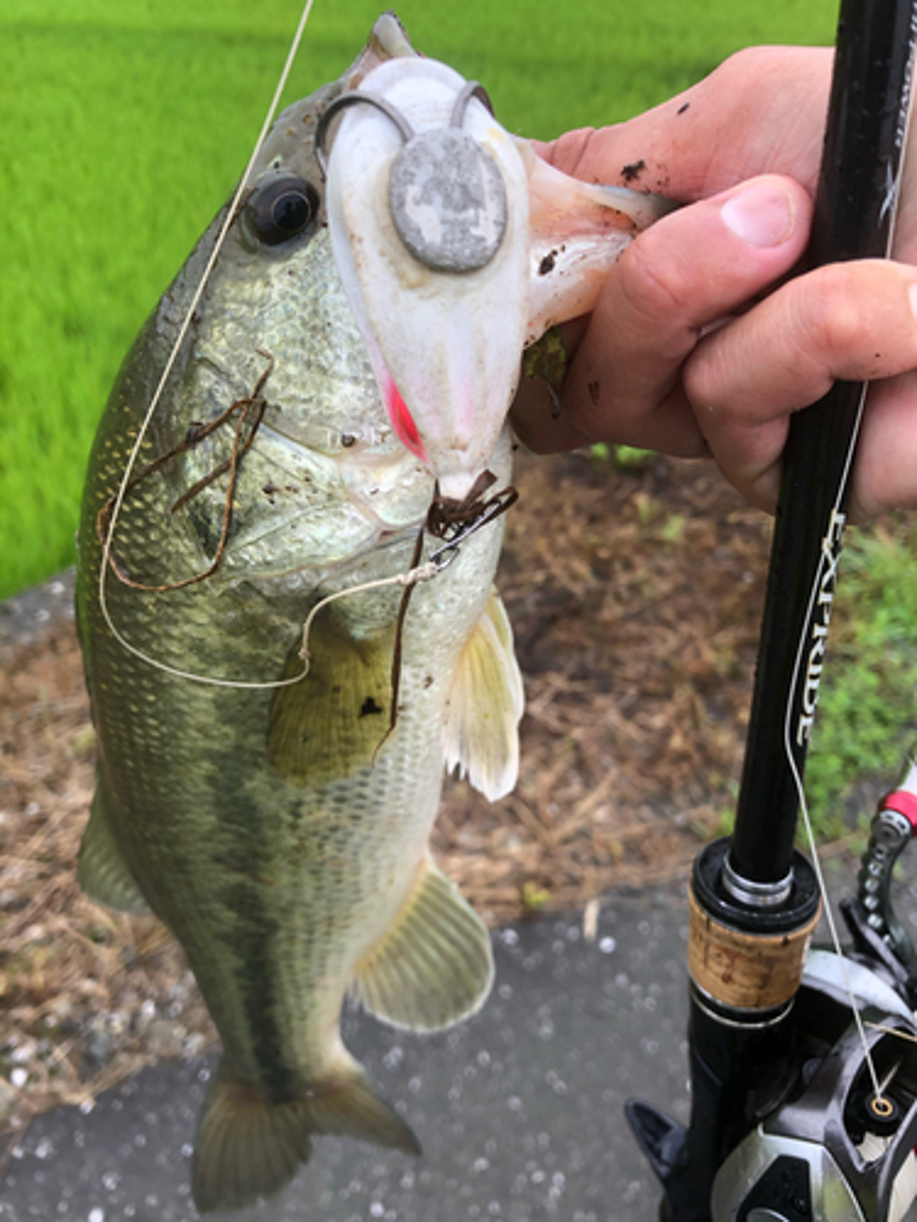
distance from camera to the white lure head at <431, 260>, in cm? Somewhere near 18.6 cm.
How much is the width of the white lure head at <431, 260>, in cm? Roughly 2.6 cm.
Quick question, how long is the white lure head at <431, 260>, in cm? Around 6.2 cm, longest side.
